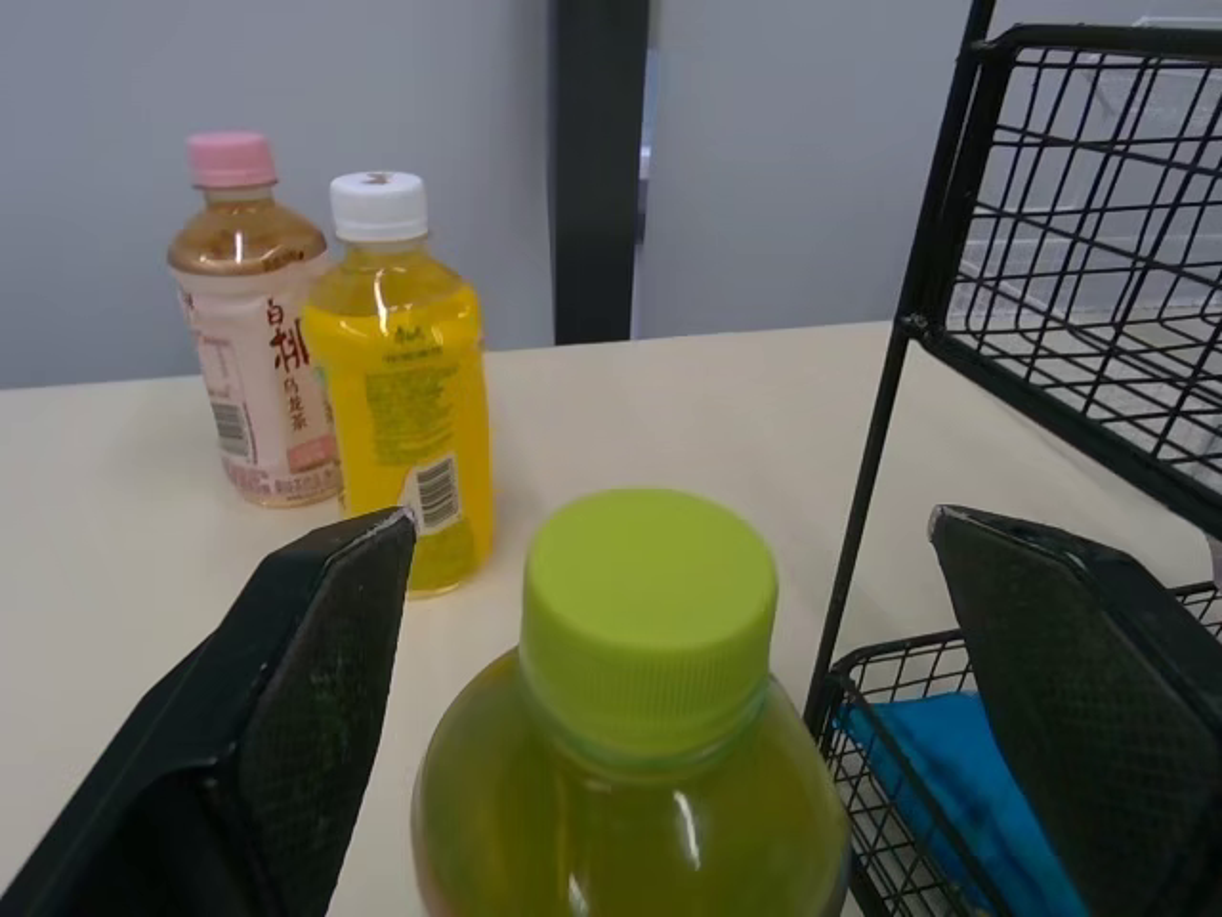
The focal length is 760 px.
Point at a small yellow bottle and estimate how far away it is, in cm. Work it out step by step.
Pixel: (392, 316)
Endpoints: (326, 389), (482, 376)
Size in the image = √((482 − 326)² + (389 − 376)²) = 157 px
Actual size ≈ 5.2 cm
Depth = focal length × actual size / size in the image = 760 × 5.2 / 157 = 25.2 cm
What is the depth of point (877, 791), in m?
0.210
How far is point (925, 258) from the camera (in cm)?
14.8
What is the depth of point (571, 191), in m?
0.584
